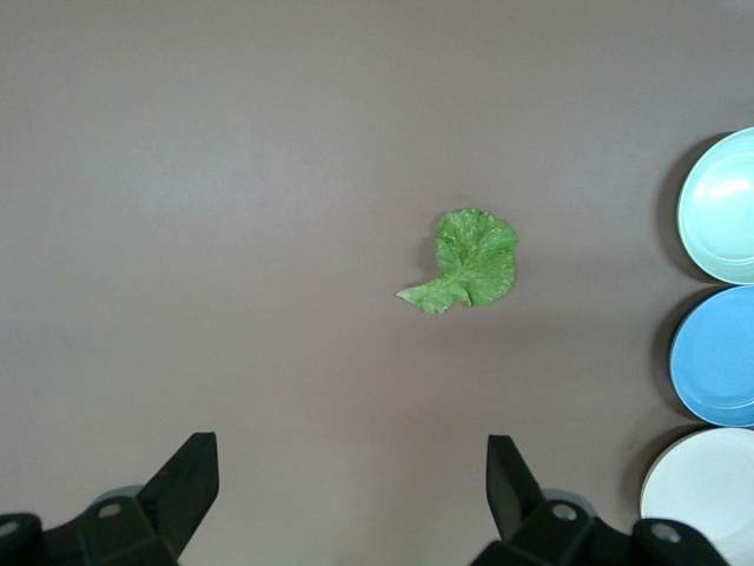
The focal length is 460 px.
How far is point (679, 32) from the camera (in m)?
0.568
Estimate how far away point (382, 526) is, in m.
0.668
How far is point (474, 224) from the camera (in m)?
0.590
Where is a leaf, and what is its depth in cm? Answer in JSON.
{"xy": [477, 242], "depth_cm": 59.2}
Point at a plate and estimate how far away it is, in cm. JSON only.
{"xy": [715, 203], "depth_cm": 58.7}
